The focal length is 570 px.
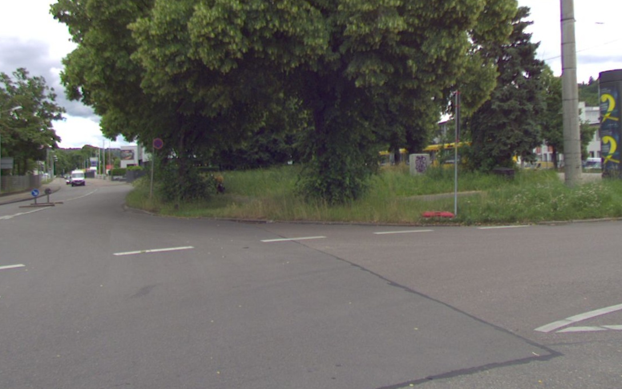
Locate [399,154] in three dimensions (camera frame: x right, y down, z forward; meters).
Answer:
(5.80, -2.55, 37.31)

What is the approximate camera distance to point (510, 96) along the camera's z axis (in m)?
31.1

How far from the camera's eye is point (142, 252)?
1105 centimetres

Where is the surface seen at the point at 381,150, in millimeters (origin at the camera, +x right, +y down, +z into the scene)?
(4367, -2635, 35319)

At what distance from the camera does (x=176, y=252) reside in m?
10.8

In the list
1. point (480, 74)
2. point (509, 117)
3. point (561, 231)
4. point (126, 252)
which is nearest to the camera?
point (126, 252)

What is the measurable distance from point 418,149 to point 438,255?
29695 mm

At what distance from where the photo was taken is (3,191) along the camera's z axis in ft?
182

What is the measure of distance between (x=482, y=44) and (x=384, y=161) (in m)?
17.3

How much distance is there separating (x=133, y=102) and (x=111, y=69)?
20.9 feet

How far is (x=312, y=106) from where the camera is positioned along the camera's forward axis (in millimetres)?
17708

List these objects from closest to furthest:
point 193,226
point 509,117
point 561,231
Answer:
1. point 561,231
2. point 193,226
3. point 509,117

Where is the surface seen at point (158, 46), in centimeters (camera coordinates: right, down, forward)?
(-425, -402, 1553)

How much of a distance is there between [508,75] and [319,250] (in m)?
22.8

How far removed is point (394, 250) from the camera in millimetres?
10484

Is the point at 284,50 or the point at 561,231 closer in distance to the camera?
the point at 561,231

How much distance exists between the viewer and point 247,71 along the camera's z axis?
19.8 meters

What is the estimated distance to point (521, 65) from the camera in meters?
31.0

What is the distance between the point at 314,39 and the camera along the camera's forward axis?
15377 mm

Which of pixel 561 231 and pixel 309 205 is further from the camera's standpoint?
pixel 309 205

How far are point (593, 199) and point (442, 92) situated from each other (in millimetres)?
5745

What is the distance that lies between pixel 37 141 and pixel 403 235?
63.3 m

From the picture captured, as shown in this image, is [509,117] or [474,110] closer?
[474,110]
